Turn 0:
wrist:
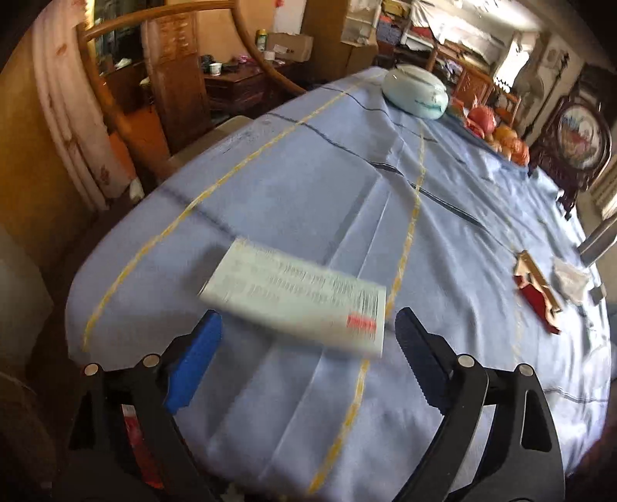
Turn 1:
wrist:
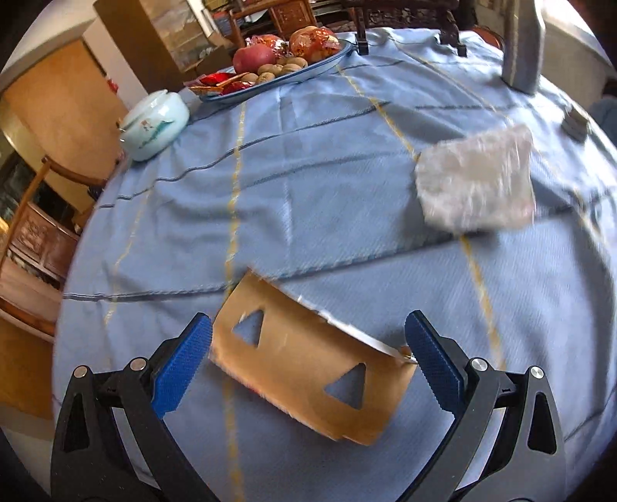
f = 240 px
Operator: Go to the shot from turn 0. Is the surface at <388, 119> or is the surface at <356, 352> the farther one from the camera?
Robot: surface at <388, 119>
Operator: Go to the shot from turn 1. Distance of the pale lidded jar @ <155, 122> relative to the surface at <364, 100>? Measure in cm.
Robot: 30.2
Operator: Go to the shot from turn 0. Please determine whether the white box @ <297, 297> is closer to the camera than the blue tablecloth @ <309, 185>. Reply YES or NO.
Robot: YES
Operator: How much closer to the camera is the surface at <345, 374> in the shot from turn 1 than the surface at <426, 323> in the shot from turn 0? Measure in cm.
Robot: 4.4
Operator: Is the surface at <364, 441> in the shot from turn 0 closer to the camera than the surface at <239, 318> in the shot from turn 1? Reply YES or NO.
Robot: YES
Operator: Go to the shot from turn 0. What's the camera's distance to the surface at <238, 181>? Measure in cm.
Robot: 17.9
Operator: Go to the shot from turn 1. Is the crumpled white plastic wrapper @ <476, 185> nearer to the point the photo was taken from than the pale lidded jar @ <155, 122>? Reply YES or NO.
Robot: YES
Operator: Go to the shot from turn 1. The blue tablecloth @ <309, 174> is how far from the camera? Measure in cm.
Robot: 18.5
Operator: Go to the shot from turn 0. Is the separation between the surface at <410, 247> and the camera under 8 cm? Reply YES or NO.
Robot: NO
